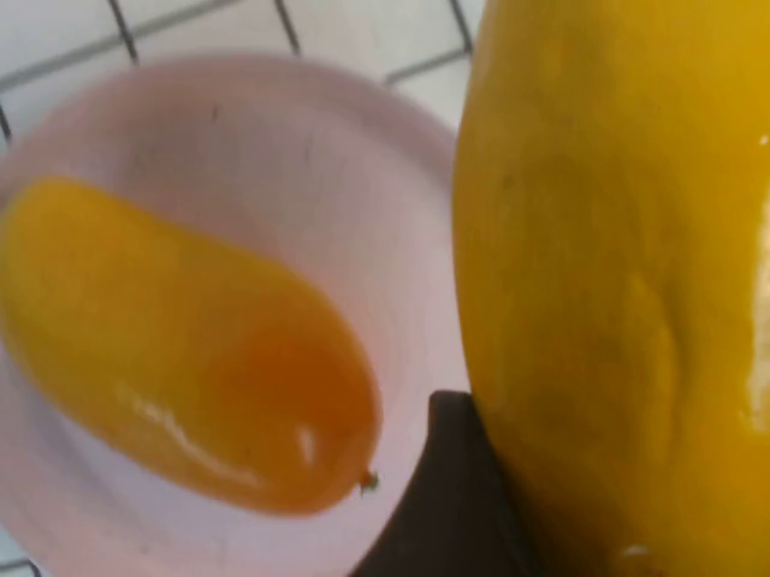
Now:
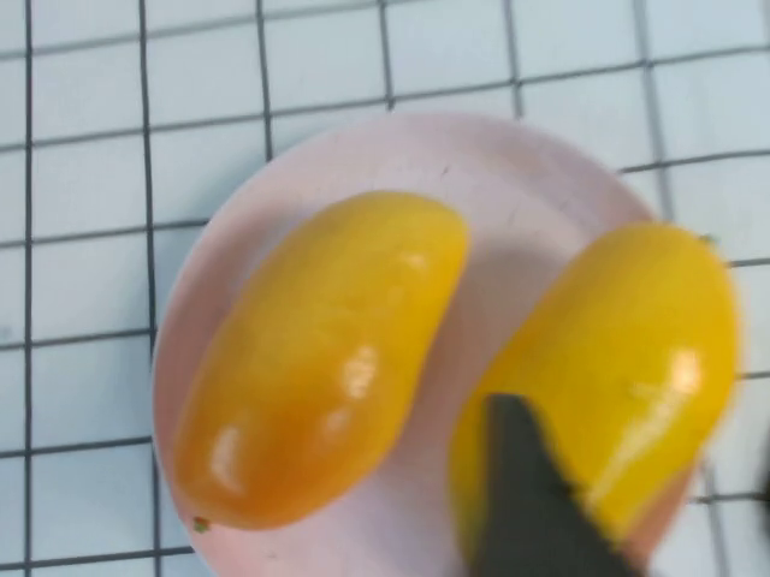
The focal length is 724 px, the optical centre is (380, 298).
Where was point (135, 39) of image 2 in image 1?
out of view
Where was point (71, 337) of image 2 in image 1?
out of view
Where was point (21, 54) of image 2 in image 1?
out of view
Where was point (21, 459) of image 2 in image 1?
out of view
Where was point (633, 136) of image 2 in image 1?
[437, 19]
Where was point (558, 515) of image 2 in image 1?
on the gripper
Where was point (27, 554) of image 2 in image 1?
out of view
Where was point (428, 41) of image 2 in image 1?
out of view
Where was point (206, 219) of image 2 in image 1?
out of view
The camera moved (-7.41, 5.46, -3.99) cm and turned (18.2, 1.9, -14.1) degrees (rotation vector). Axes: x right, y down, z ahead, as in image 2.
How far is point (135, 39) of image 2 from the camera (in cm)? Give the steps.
Same point in image 1: out of view, so can't triangulate
Depth ≈ 30.7 cm
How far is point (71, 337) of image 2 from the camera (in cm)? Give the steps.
Same point in image 1: out of view, so can't triangulate
Depth ≈ 28.8 cm
